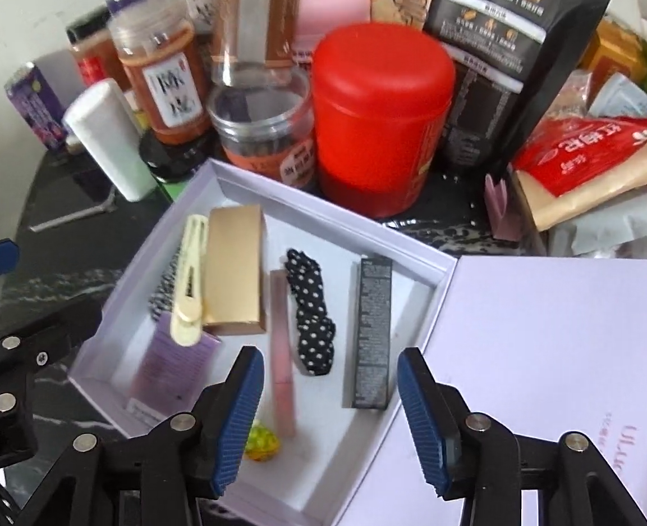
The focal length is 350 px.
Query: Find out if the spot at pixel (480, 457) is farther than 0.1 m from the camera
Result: nope
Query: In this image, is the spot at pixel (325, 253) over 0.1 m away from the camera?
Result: yep
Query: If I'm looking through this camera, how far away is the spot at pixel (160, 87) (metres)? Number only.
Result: 0.205
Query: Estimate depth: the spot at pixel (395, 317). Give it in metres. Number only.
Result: 0.274
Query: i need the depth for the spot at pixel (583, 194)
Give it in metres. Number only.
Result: 0.200
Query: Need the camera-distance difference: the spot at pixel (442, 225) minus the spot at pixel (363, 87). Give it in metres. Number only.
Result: 0.122
